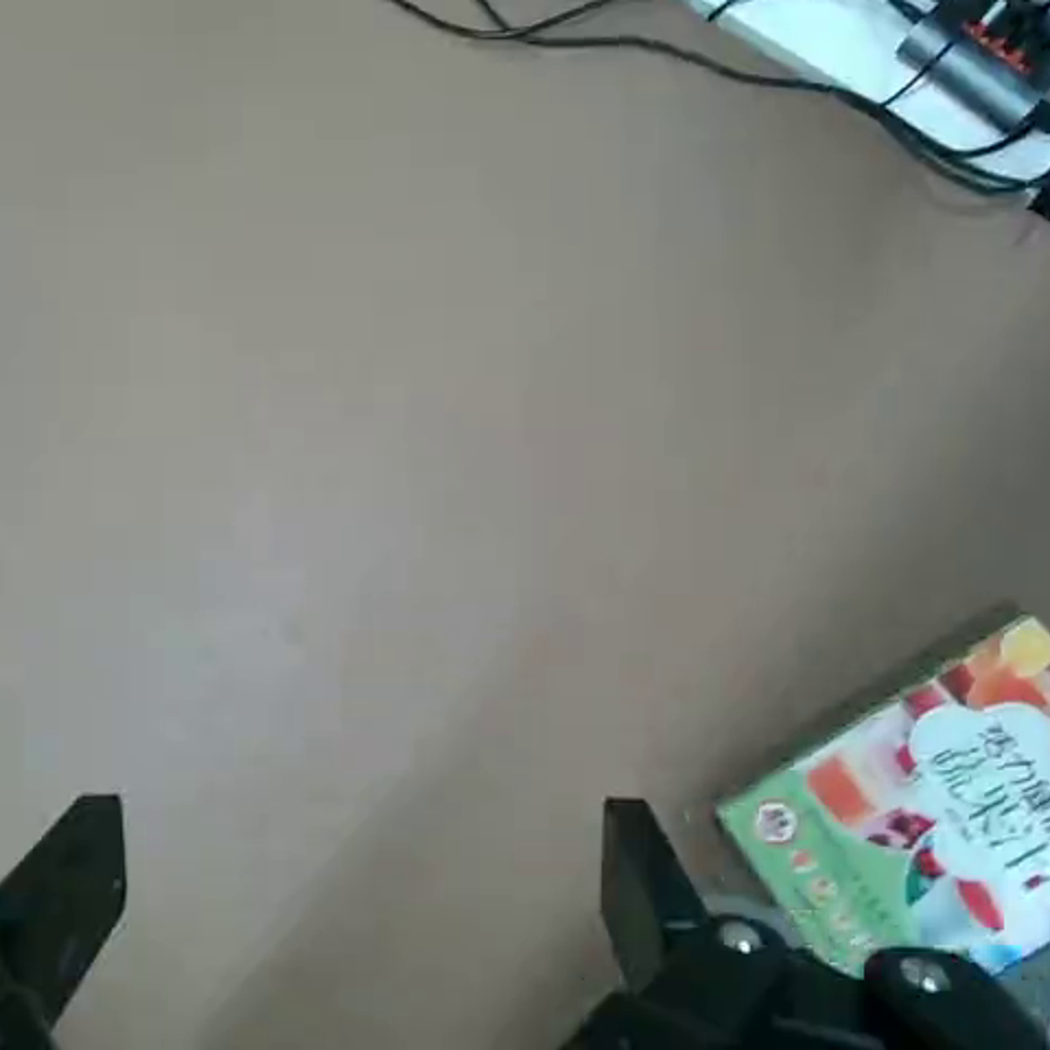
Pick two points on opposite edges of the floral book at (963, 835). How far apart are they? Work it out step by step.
Real size ~ 17.8 cm
Edge pixels: (871, 704), (1041, 946)
Apparent size = sqrt((1041 - 871)**2 + (946 - 704)**2) = 296 px
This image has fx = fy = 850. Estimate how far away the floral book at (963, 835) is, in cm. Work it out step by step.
Depth = focal length * real size / apparent size = 850 * 17.8 / 296 = 51.1 cm
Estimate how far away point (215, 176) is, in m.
0.639
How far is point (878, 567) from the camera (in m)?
0.564
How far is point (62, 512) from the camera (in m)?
0.644
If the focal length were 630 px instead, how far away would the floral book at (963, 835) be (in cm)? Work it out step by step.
Depth = focal length * real size / apparent size = 630 * 17.8 / 296 = 37.9 cm
